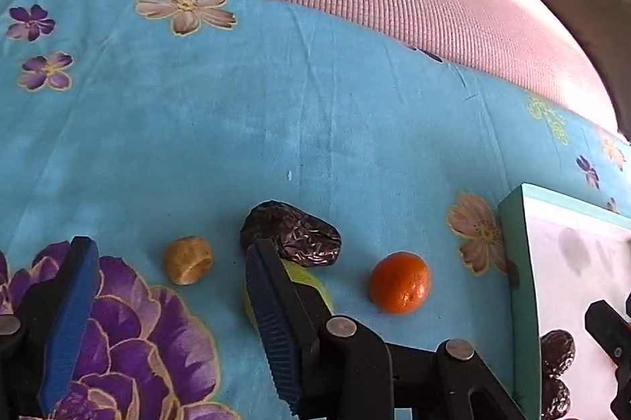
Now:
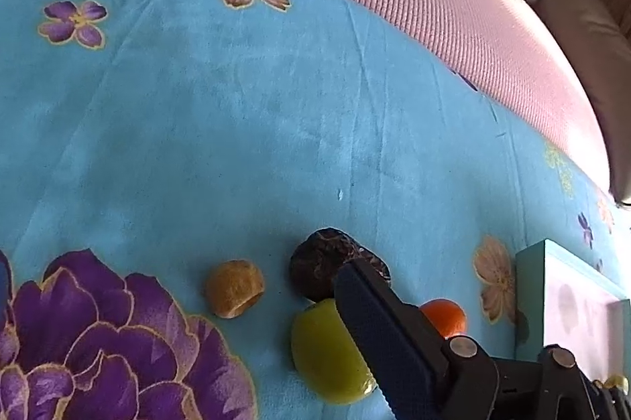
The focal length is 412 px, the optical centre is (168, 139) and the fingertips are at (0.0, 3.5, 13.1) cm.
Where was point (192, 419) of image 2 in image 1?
[158, 372]
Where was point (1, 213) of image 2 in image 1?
out of view
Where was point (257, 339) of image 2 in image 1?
[213, 302]
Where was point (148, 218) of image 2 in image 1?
[113, 213]
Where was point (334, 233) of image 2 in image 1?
[274, 204]
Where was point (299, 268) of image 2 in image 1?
[244, 238]
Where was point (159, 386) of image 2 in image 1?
[126, 343]
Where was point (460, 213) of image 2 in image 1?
[426, 176]
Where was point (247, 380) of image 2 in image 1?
[206, 337]
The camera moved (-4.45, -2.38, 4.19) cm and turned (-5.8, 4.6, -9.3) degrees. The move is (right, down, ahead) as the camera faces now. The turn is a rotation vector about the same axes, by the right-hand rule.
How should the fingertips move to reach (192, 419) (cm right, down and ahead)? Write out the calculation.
Match in image 1: (158, 372)
Lens distortion: too large to triangulate
Depth by eye ≈ 13.7 cm
Right of the camera ≈ 1.0 cm
Down from the camera ≈ 11.2 cm
Offset = (right, down, depth) - fingertips = (1.0, 11.2, 13.7) - (0.0, 3.5, 13.1) = (1.0, 7.7, 0.6) cm
Between the fingers? no
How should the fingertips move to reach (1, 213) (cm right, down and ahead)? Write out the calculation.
Match in image 1: out of view, so can't triangulate
Depth by eye ≈ 16.2 cm
Right of the camera ≈ -7.1 cm
Down from the camera ≈ 3.1 cm
Offset = (right, down, depth) - fingertips = (-7.1, 3.1, 16.2) - (0.0, 3.5, 13.1) = (-7.1, -0.4, 3.1) cm
Between the fingers? no
